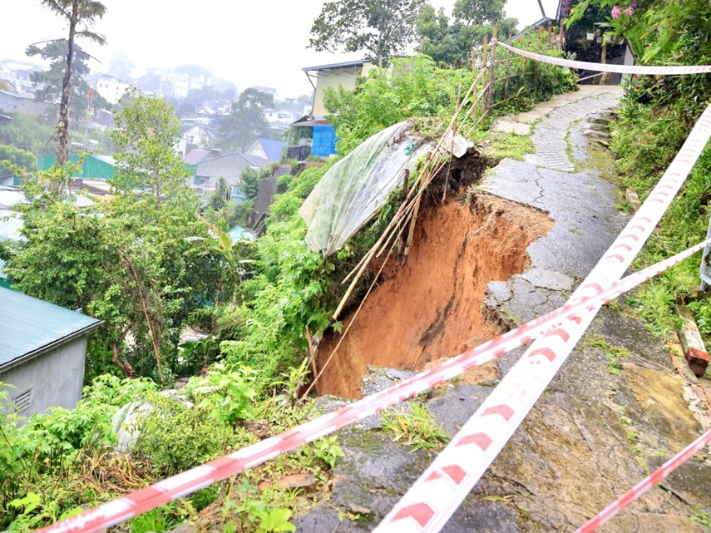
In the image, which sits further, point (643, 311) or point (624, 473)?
point (643, 311)

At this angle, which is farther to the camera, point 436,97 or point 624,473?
point 436,97

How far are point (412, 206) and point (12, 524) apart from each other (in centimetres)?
431

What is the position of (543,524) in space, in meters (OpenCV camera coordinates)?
(0.75, 1.03, 2.02)

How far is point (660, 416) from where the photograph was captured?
2.84 m

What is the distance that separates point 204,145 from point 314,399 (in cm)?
7530

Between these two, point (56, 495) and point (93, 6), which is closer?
point (56, 495)

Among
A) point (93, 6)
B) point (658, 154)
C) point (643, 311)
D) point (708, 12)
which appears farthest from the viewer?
point (93, 6)

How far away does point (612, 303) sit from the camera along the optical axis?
4019 millimetres

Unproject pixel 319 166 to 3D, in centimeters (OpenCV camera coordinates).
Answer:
(-167, -467, 2374)

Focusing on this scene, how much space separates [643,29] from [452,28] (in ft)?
63.1

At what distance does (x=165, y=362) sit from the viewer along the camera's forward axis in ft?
38.7

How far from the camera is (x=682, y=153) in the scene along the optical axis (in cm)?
367

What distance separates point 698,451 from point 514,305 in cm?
149

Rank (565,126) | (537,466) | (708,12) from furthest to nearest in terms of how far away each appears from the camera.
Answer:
(565,126), (708,12), (537,466)

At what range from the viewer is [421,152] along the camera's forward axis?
6182 mm

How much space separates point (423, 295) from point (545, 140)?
377 cm

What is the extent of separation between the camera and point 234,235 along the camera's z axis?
2580cm

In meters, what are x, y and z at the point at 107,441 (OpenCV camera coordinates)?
(-1.67, 1.18, 3.45)

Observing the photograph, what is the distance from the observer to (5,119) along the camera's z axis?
50.6 metres

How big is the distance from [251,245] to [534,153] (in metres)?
11.1

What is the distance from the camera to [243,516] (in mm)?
2026

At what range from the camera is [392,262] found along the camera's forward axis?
6.26 m
